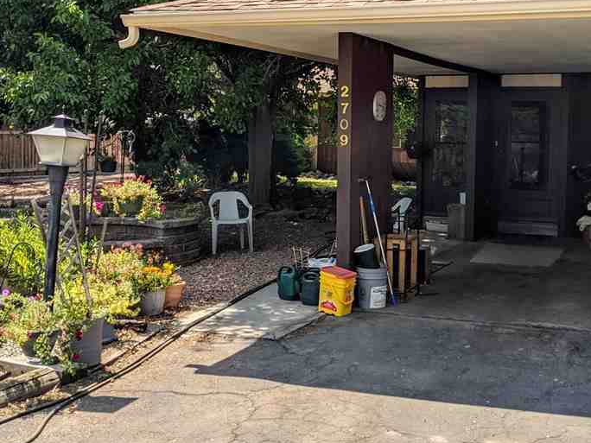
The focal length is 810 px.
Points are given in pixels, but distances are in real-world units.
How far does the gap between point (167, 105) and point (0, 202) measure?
3531mm

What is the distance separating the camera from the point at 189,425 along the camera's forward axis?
4.75m

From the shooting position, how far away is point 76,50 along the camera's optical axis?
34.6 feet

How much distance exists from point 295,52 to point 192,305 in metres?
3.33

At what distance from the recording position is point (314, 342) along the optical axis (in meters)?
6.32

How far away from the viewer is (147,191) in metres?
10.0

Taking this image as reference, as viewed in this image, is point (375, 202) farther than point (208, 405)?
Yes

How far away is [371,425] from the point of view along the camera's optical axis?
15.2ft

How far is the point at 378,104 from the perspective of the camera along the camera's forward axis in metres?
7.79

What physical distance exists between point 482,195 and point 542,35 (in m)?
4.33

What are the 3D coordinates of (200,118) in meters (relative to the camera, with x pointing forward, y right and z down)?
(13.69, -1.58, -1.74)

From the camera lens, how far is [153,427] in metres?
4.74

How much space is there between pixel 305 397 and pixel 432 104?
293 inches

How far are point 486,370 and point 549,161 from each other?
6.45 metres

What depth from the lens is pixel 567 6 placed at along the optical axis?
5.61 m

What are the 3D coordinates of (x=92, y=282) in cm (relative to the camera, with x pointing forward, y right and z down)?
(658, -159, 48)

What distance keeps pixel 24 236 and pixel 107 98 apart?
2762 mm

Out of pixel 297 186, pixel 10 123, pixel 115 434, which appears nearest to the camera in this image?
pixel 115 434

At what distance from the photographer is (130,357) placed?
19.8 ft

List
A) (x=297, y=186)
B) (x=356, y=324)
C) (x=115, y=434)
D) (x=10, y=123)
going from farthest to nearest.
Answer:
(x=297, y=186) > (x=10, y=123) > (x=356, y=324) > (x=115, y=434)

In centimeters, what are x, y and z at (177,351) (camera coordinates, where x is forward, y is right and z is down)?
(621, -88, 97)

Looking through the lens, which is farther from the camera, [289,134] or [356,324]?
[289,134]

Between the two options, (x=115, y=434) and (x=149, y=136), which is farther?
(x=149, y=136)
